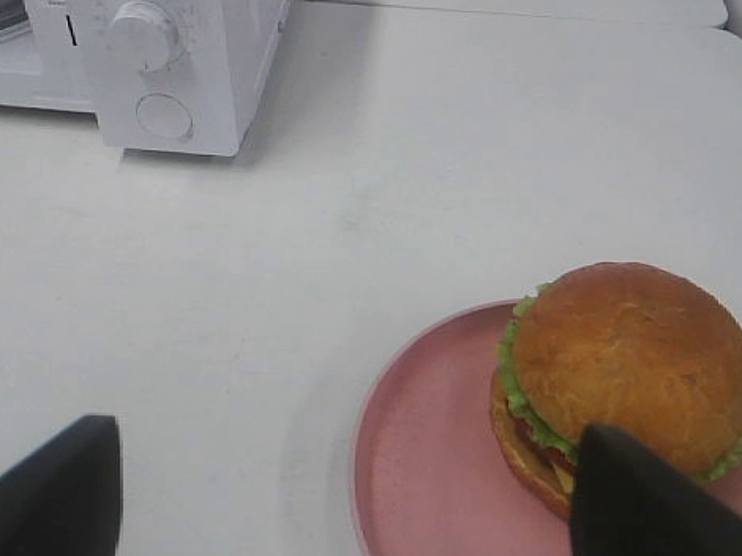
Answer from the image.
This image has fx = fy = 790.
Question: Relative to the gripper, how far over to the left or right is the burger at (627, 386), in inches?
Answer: The left/right gap between the gripper fingers and the burger at (627, 386) measures 4.4 inches right.

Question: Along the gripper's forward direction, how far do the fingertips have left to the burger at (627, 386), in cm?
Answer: The along-axis distance from the fingertips to the burger at (627, 386) works out to 17.5 centimeters.

